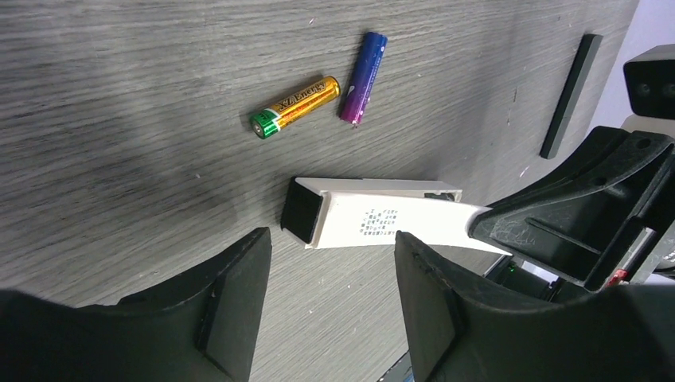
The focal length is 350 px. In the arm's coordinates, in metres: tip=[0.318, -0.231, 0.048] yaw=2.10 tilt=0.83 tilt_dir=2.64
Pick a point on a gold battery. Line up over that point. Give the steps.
Gold battery: pixel (296, 106)
Going straight down, the gripper lands at: (307, 219)
Offset right in the picture: about 0.003 m
Offset up in the picture: about 0.052 m
Picture right, in the arm's axes = (cos(yaw), sin(yaw)) = (cos(2.10), sin(2.10)) = (-0.505, 0.863)
Picture up, in the arm's axes = (-sin(yaw), cos(yaw)) = (-0.863, -0.505)
Move = offset right * picture right + offset up * picture up = 0.003 * (-0.505, 0.863) + 0.052 * (-0.863, -0.505) = (-0.046, -0.024) m
New position = tip + move = (0.318, -0.231) + (-0.046, -0.024) = (0.272, -0.255) m
Length of the move = sqrt((-0.046)^2 + (-0.024)^2) = 0.052 m
Lined up already (within 0.02 m)? 0.052 >= 0.02, so no
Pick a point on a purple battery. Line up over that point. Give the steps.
Purple battery: pixel (364, 76)
Going straight down, the gripper lands at: (307, 219)
Offset right in the picture: about 0.044 m
Offset up in the picture: about 0.059 m
Picture right, in the arm's axes = (cos(yaw), sin(yaw)) = (cos(2.10), sin(2.10)) = (-0.505, 0.863)
Picture up, in the arm's axes = (-sin(yaw), cos(yaw)) = (-0.863, -0.505)
Move = offset right * picture right + offset up * picture up = 0.044 * (-0.505, 0.863) + 0.059 * (-0.863, -0.505) = (-0.073, 0.008) m
New position = tip + move = (0.318, -0.231) + (-0.073, 0.008) = (0.245, -0.223) m
Length of the move = sqrt((-0.073)^2 + 0.008^2) = 0.073 m
Lined up already (within 0.02 m)? 0.073 >= 0.02, so no
